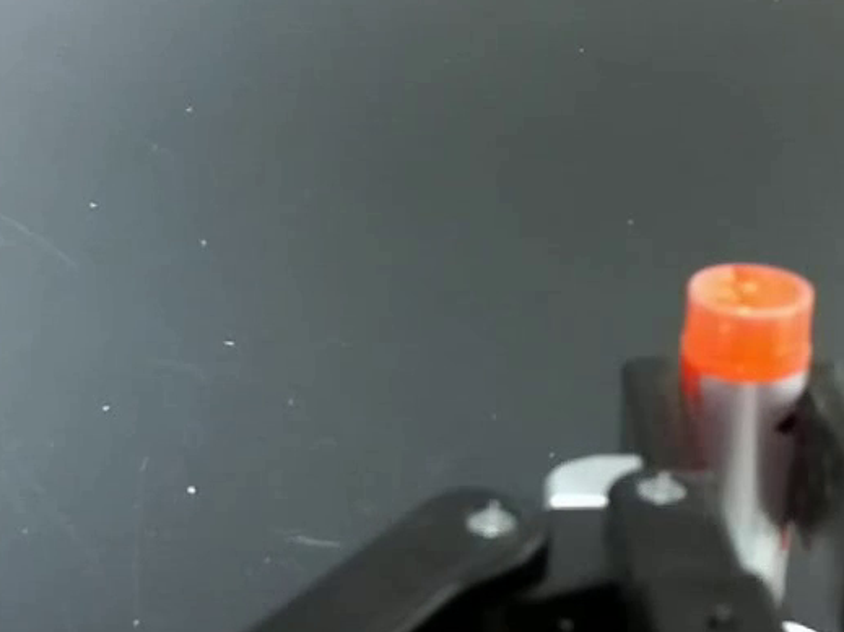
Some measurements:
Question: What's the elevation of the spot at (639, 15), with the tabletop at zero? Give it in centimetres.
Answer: 0.0

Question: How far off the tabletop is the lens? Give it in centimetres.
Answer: 28.2

